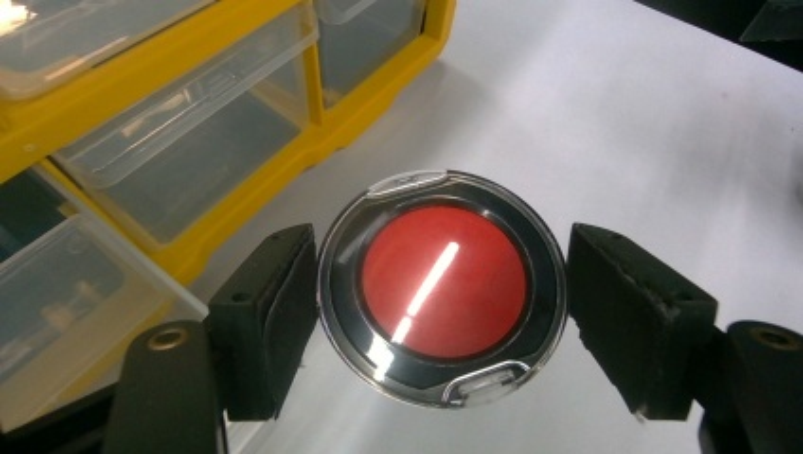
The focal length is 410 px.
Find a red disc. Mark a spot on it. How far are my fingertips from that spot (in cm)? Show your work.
Where the fingertips would meet: pixel (436, 254), depth ≈ 11.4 cm
Red disc: pixel (442, 282), depth ≈ 8.7 cm
Ahead = object depth − fingertip depth = 8.7 − 11.4 = -2.7 cm
Right of the fingertips ≈ -0.1 cm
Down from the fingertips ≈ 0.4 cm
Total distance = √(ahead² + right² + down²) = √((-2.7)² + (-0.1)² + 0.4²) = 2.7 cm
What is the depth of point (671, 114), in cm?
32.9
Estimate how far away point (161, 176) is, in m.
0.18
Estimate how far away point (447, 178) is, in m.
0.10
